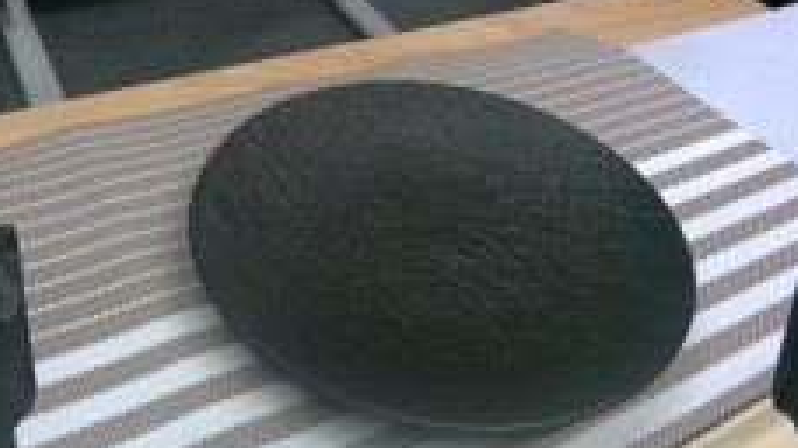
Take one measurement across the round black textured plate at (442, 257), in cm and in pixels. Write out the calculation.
True size ≈ 20.1 cm
Edges: (195, 206), (692, 306)
Apparent size = √((692 − 195)² + (306 − 206)²) = 507 px
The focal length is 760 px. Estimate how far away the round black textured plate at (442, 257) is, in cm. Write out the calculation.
Distance from the camera = focal length × true size ÷ apparent size = 760 × 20.1 ÷ 507 = 30.1 cm
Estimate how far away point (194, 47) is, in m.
1.685
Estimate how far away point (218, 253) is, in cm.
29.9
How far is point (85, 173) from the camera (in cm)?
36.1
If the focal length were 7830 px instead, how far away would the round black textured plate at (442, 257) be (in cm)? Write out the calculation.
Distance from the camera = focal length × true size ÷ apparent size = 7830 × 20.1 ÷ 507 = 310.4 cm
